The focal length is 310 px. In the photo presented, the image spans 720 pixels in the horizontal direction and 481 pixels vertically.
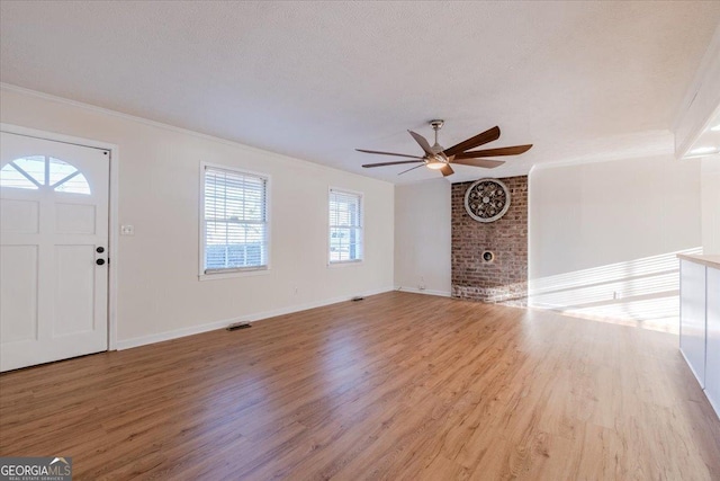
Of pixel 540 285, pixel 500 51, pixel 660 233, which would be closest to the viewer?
pixel 500 51

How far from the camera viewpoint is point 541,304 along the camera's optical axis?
17.6ft

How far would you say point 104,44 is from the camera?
2.08 meters

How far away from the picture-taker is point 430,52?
6.94 feet

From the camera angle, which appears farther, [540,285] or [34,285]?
[540,285]

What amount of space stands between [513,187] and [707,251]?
2.59 metres

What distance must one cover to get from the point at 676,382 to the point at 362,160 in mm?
4343

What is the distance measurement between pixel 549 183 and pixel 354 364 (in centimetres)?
456

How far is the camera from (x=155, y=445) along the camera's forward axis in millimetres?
1770

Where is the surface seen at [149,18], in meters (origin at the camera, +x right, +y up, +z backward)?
(-1.25, 1.31, -1.83)

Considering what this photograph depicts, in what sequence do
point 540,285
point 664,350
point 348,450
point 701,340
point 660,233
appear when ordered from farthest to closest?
point 540,285
point 660,233
point 664,350
point 701,340
point 348,450

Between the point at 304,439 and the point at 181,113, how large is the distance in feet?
10.6

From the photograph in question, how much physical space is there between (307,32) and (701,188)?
543 cm

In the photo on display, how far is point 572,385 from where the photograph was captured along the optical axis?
2.53 m

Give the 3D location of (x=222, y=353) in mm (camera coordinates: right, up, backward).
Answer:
(-1434, -1170, -3219)

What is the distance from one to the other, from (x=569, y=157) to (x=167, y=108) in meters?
5.34

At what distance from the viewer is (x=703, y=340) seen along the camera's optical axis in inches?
97.8

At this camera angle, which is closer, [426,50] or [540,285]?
[426,50]

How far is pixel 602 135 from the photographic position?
3.74m

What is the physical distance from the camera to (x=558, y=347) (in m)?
3.41

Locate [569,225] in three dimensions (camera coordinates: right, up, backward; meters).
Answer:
(3.44, 0.24, -5.07)

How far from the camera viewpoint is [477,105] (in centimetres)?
293
